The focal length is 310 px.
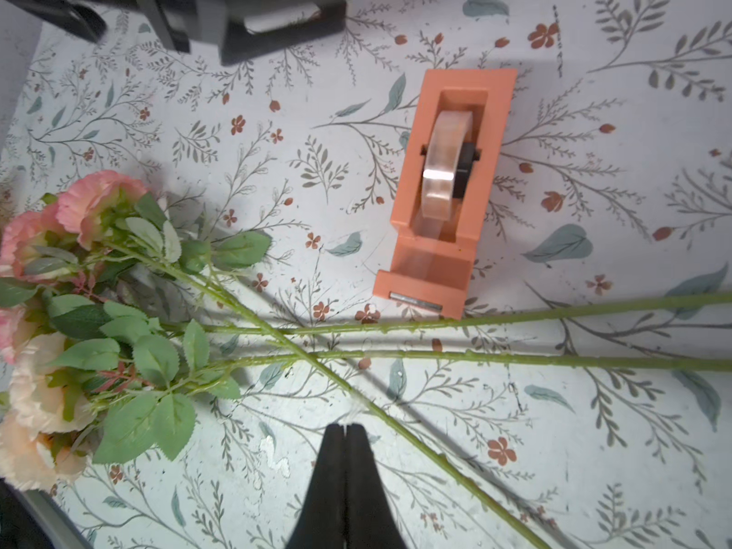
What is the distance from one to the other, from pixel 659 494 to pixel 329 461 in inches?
7.27

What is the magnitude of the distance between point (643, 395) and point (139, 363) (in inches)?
12.51

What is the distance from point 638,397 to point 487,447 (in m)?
0.080

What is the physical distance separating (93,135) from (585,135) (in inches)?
18.53

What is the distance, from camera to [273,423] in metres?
0.227

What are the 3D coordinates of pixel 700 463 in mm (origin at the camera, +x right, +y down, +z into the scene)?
(160, 85, 160)

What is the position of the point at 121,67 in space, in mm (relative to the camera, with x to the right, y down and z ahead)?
(-280, -220, 327)

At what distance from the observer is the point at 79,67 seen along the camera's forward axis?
0.352 m

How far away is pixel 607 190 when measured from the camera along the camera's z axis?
0.181 metres

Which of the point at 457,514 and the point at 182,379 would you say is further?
the point at 182,379

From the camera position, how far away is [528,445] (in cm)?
18.0

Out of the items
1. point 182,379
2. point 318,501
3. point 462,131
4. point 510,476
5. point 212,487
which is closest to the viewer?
point 318,501

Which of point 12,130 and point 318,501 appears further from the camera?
point 12,130

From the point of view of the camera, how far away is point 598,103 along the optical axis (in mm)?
186

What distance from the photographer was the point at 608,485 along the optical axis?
0.553 ft

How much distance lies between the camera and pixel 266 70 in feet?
0.864

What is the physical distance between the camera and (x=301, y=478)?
217 millimetres

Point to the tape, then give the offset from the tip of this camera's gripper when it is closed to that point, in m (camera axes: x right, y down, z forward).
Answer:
(442, 165), offset (0.040, -0.096, 0.047)
